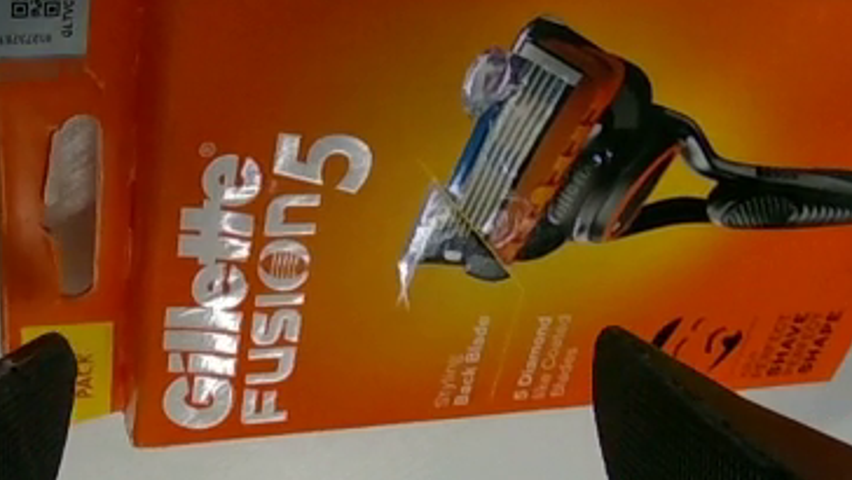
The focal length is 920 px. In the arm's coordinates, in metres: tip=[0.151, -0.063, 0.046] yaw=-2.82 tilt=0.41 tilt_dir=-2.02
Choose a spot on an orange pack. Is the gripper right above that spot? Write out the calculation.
Orange pack: at (338, 167)
Going straight down, the gripper lands at: (290, 278)
Gap right in the image ≈ 0.008 m
Gap up in the image ≈ 0.022 m
Image right, in the arm's axes = (cos(yaw), sin(yaw)) = (cos(-2.82), sin(-2.82)) = (-0.949, -0.316)
Image up, in the arm's axes = (-sin(yaw), cos(yaw)) = (0.316, -0.949)
Move = gap right × image right + gap up × image up = 0.008 × (-0.949, -0.316) + 0.022 × (0.316, -0.949) = (-0.001, -0.023) m
Goal = tip + move = (0.151, -0.063) + (-0.001, -0.023) = (0.150, -0.086) m
Length of the move = √((-0.001)² + (-0.023)²) = 0.023 m
Lined up (within 0.02 m)? 0.023 ≥ 0.02, so no
